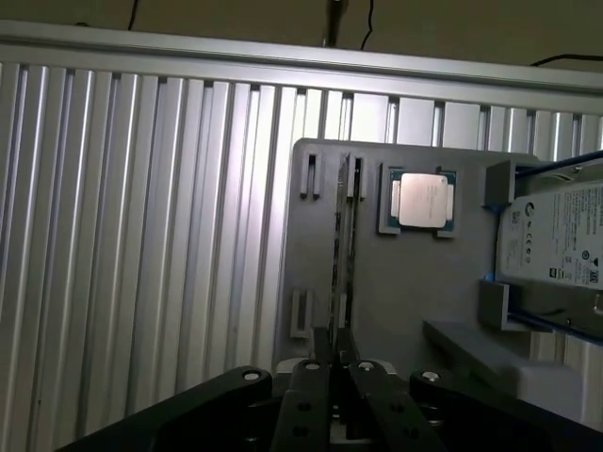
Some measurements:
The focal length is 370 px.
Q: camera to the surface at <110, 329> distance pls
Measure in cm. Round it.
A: 31
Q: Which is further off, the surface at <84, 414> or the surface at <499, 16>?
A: surface at <499, 16>
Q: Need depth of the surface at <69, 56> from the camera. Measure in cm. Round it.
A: 32
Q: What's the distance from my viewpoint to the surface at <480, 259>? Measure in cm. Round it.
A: 30
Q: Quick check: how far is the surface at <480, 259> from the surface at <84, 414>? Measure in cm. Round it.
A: 35
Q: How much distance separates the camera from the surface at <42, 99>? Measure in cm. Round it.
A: 31
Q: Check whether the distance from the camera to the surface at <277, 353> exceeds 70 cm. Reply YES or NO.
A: NO
